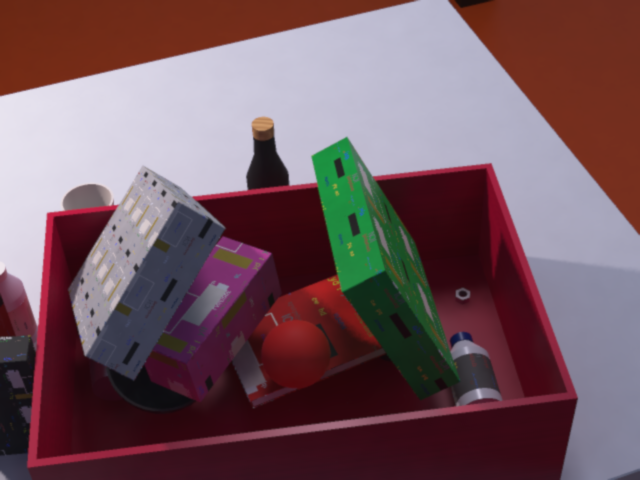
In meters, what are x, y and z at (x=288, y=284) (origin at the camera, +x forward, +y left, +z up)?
(1.556, 0.045, -0.064)

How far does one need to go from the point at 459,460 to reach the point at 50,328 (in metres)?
0.52

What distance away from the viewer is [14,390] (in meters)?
1.28

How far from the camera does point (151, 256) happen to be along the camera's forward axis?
1.15 metres

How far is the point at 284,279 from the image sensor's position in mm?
1563

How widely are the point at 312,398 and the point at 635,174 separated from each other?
6.461 feet

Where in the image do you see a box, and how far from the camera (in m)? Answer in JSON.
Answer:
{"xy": [382, 270], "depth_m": 1.167}

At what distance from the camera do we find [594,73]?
345.7cm

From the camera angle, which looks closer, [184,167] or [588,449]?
[588,449]

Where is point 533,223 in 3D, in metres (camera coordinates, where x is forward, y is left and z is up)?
(1.631, -0.321, 0.025)

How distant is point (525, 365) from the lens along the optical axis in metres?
1.38

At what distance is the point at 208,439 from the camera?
1170 mm

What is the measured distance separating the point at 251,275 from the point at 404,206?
28.4cm

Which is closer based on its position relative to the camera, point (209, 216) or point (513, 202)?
point (209, 216)

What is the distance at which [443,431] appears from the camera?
1204 millimetres

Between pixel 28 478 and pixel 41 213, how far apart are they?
48.6 centimetres

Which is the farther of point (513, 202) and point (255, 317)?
point (513, 202)

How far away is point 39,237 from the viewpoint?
5.405 ft
